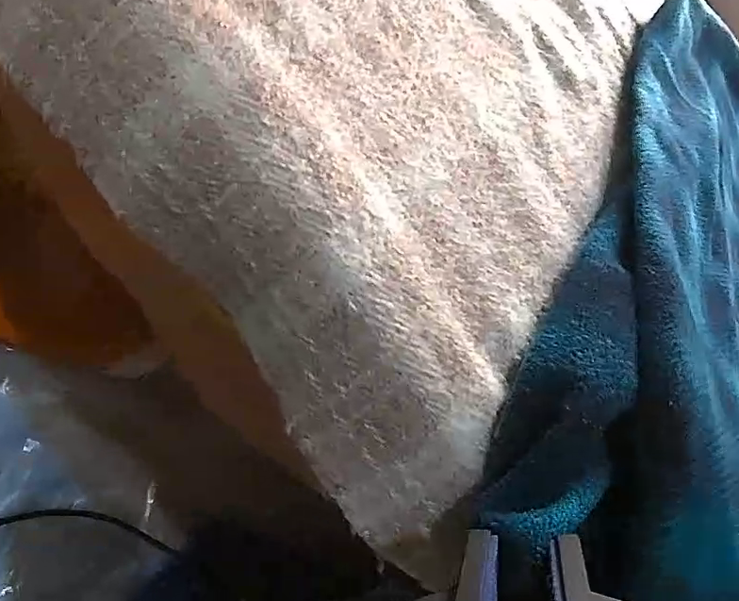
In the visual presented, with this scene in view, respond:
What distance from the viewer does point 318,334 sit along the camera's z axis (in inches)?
5.30

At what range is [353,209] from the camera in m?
0.14

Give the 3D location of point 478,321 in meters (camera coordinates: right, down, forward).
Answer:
(0.029, 0.005, 0.153)

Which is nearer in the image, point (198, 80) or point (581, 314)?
point (198, 80)

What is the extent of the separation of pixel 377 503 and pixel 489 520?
0.094ft

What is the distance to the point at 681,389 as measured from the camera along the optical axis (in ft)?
0.48

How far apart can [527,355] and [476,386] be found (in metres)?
0.02

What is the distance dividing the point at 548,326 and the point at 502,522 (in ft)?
0.20

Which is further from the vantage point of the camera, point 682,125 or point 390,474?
point 682,125

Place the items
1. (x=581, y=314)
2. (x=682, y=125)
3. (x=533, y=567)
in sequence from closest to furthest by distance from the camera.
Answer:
(x=533, y=567) → (x=581, y=314) → (x=682, y=125)

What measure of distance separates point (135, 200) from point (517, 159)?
0.12 meters

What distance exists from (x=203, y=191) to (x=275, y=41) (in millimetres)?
43

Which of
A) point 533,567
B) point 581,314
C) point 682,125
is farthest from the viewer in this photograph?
point 682,125

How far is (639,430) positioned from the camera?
0.15 metres

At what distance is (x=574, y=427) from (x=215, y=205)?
0.11 metres

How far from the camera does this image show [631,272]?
0.594 feet

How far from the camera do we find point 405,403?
5.43 inches

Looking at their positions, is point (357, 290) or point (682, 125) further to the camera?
point (682, 125)

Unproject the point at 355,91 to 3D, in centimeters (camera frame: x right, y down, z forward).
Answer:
(-0.6, -5.6, 14.8)

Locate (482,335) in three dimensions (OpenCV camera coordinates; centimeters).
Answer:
(3.0, 0.9, 15.3)

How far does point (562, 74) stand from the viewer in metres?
0.22

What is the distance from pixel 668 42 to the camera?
0.981 feet

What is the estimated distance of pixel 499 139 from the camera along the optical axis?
0.575ft
